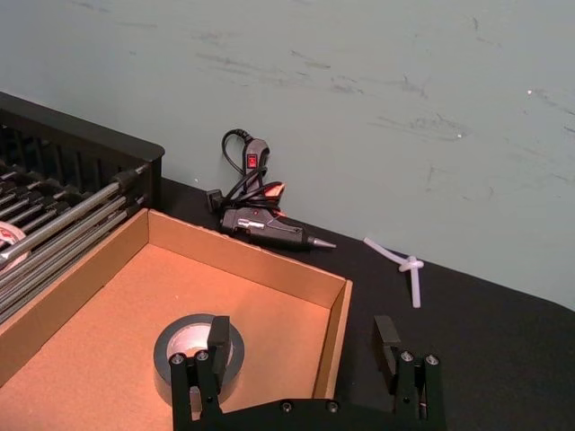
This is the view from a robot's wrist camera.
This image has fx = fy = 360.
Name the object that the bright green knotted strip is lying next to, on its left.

The knotted strip is white or pale lilac, not green; the corded tool is to its left.

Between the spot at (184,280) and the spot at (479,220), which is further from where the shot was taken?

the spot at (479,220)

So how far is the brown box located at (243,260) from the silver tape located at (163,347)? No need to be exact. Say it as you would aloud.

four inches

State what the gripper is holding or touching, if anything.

The gripper's jaws are open and it doesn't appear to be holding anything.

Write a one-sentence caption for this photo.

An open black gripper hovers near a shallow cardboard box with a roll of tape inside, with a corded tool lying on the dark surface behind it.

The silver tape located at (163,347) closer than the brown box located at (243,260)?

yes

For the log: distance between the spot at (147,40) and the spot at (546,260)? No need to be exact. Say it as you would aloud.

nineteen inches

